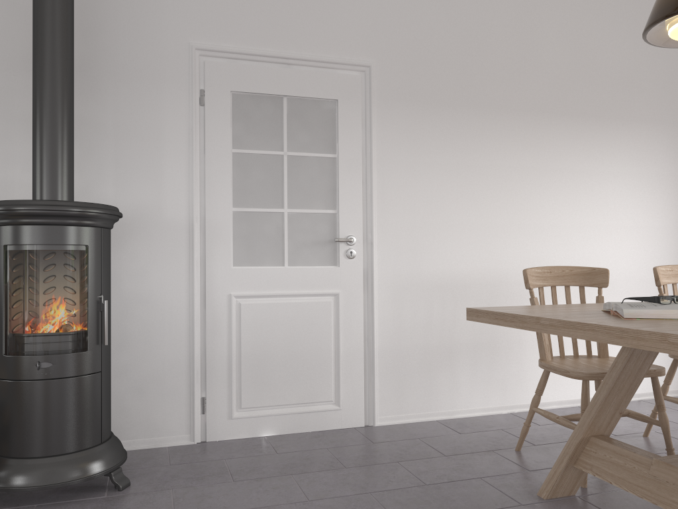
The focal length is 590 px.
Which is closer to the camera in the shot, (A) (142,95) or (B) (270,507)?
(B) (270,507)

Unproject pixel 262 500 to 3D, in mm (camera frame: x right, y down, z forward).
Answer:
(-299, 959, 2296)

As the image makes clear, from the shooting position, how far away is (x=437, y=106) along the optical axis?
3512mm

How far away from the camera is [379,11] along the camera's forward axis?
3408mm

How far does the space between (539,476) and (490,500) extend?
1.22ft

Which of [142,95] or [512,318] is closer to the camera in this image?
[512,318]

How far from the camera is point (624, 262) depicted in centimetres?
391

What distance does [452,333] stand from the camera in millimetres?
3509

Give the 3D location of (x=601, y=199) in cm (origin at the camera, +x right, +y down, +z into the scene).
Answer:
(173, -36, 386)

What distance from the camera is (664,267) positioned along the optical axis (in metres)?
3.13

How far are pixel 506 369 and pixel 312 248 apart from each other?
143 cm

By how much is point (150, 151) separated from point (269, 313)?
1.05 metres

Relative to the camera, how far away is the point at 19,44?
112 inches

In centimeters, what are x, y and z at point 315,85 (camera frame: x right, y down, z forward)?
(-13, -94, 329)

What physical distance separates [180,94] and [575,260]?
2.61 m

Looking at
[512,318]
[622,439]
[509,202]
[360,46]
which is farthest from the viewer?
[509,202]

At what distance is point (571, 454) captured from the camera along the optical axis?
88.3 inches

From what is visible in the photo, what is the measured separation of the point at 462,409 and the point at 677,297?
1.90 metres

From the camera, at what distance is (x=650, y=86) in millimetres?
4008

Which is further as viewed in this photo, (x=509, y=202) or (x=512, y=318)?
(x=509, y=202)

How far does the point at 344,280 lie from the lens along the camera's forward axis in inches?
131

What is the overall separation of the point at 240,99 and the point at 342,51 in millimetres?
655

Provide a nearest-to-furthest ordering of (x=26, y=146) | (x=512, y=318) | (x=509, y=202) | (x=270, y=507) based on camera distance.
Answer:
(x=512, y=318)
(x=270, y=507)
(x=26, y=146)
(x=509, y=202)
